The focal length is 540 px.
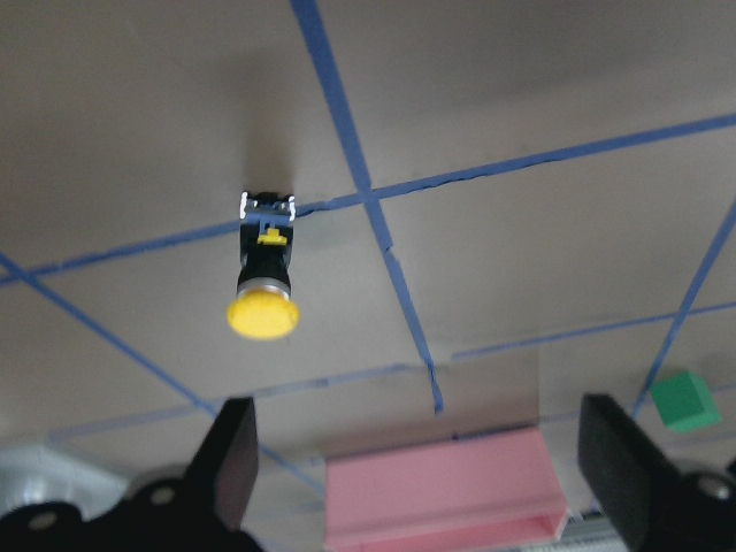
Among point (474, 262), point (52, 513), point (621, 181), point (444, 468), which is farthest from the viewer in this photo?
point (444, 468)

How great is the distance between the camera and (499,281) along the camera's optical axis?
0.404m

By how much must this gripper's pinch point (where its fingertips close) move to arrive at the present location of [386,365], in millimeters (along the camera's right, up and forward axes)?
(-3, -39, 300)

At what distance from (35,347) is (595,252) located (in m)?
0.406

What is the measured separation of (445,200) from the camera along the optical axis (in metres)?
0.338

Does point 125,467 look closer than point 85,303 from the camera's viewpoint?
No

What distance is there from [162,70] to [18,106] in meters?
0.071

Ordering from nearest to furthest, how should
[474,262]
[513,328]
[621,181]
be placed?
[621,181], [474,262], [513,328]

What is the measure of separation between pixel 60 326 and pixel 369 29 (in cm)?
28.1

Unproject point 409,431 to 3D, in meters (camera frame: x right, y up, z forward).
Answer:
(0.033, -0.162, 0.552)

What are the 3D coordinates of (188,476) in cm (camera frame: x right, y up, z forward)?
(-3.8, -4.1, 10.9)

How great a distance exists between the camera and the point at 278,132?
0.287 metres

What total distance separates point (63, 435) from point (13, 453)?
0.053 m

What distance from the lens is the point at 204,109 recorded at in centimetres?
27.1

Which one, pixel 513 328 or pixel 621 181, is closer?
pixel 621 181

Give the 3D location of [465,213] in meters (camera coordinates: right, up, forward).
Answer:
(0.057, 0.039, 0.348)

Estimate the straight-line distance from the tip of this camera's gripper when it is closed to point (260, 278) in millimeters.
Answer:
168

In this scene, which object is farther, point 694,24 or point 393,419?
point 393,419

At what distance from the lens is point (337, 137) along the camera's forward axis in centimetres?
29.4

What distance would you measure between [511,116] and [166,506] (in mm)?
268

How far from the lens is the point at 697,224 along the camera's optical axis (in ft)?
1.290

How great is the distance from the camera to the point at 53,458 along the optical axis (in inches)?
18.81

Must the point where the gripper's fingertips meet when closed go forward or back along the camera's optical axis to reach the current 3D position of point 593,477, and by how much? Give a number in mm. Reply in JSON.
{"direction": "back", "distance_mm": 26}

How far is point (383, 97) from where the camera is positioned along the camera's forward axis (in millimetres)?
281

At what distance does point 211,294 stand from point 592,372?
0.369 meters

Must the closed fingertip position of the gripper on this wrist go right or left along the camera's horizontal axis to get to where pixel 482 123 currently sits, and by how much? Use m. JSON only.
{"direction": "right", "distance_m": 0.047}

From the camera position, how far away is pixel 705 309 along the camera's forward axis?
1.567 ft
